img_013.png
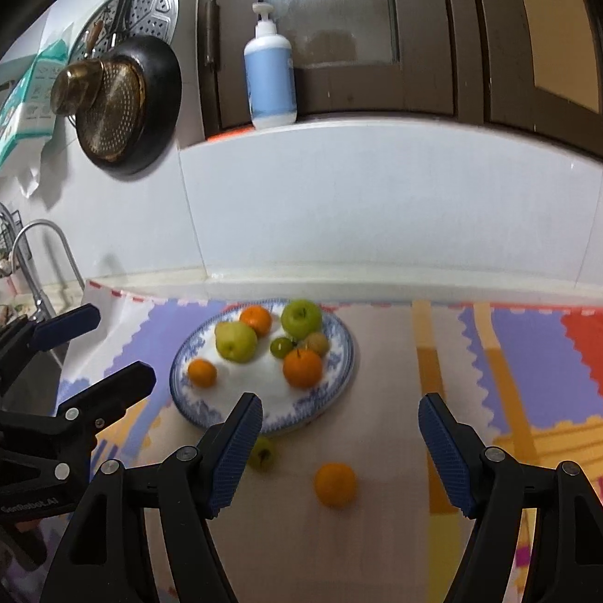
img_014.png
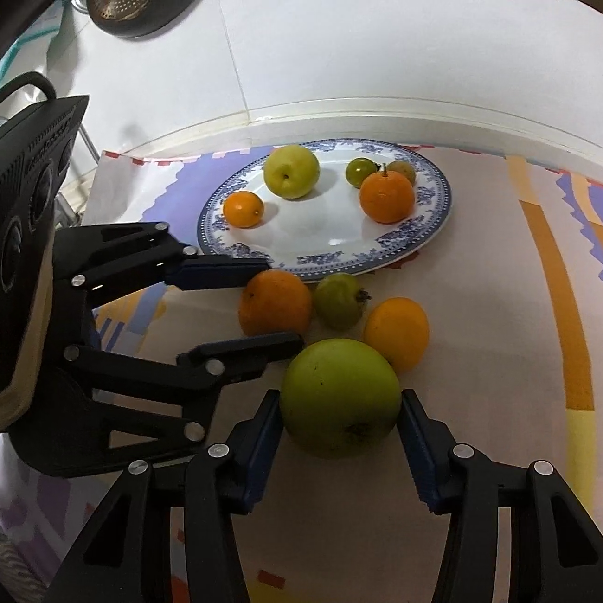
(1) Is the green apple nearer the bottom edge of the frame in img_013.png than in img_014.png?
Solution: yes
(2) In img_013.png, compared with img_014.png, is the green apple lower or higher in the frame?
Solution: lower
